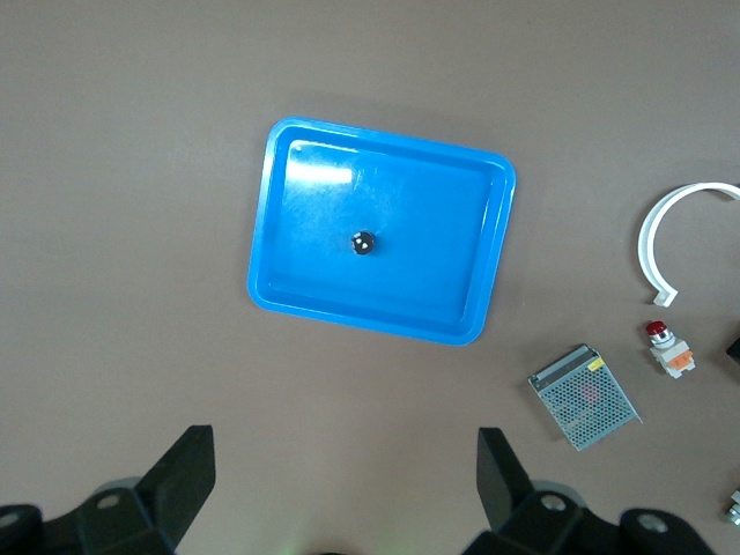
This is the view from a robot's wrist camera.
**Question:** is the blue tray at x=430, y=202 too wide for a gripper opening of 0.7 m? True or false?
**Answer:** false

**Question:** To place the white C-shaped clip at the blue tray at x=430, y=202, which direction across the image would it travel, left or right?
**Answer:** left

